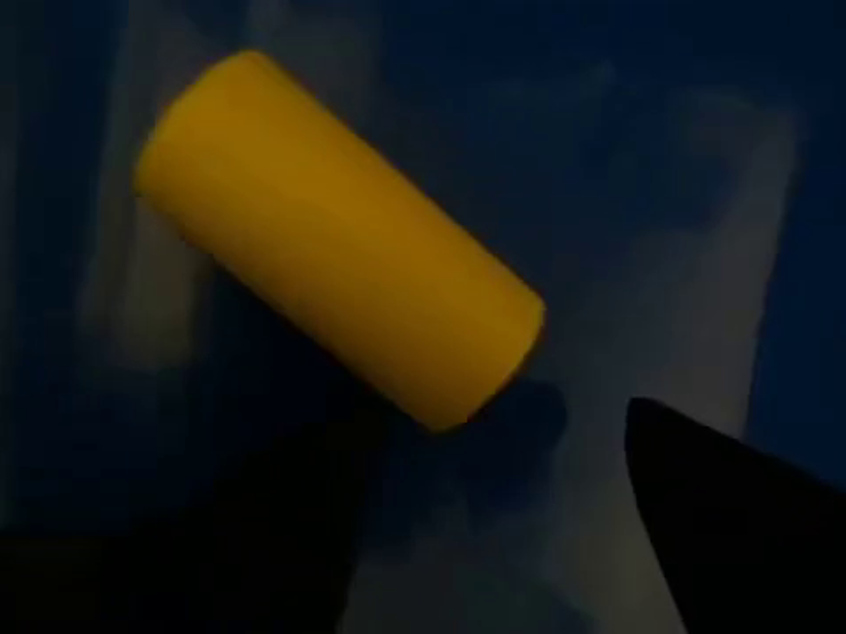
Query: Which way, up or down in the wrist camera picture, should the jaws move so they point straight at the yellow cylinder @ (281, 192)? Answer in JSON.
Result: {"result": "up"}
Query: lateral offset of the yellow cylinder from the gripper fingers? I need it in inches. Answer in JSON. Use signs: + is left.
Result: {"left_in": 1.3}
